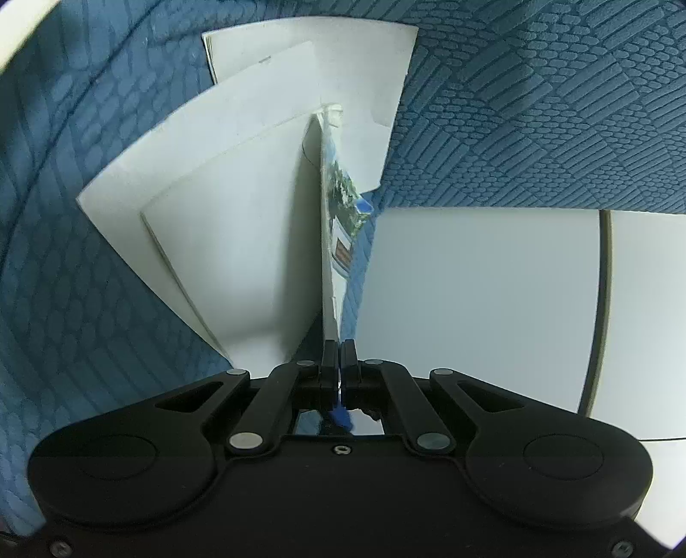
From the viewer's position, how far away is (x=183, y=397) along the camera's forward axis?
0.249 feet

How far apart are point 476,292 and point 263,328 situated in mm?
327

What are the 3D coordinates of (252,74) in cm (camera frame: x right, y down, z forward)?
(-5.4, -12.6, 17.1)

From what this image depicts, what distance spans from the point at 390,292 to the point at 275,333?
26.6cm

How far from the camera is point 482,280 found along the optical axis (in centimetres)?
43.3

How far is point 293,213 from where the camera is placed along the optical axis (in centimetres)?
24.4

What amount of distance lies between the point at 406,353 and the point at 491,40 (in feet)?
1.319

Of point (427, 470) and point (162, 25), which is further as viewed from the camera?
point (162, 25)

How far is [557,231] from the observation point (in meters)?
0.394

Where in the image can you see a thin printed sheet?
[339,215]

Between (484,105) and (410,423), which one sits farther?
(484,105)

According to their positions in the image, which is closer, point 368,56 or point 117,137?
point 117,137

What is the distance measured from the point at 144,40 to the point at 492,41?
0.224 meters

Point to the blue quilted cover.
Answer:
(536,107)

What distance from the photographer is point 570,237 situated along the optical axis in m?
0.385

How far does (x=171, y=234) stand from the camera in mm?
150

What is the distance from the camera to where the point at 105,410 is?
0.118 m

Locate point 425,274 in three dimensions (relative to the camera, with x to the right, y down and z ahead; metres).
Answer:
(0.131, 0.002, 0.466)

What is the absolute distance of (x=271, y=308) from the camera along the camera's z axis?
23.7 centimetres
